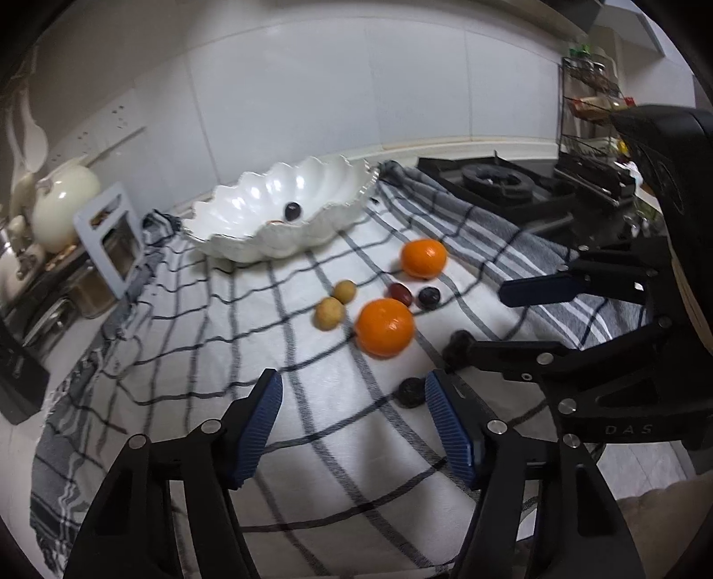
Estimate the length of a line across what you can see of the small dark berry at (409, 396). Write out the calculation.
Actual span ≈ 2.1 cm
Opposite edges: (409, 377), (409, 408)
Span in pixels = 408 − 377 = 31 px
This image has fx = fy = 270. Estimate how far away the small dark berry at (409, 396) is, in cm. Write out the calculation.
Depth = focal length × actual span ÷ span in pixels = 270 × 2.1 ÷ 31 = 18.3 cm
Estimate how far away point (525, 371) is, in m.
0.101
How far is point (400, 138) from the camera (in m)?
0.509
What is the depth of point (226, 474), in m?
0.059
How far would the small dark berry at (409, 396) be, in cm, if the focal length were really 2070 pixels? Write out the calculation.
Depth = focal length × actual span ÷ span in pixels = 2070 × 2.1 ÷ 31 = 140.2 cm
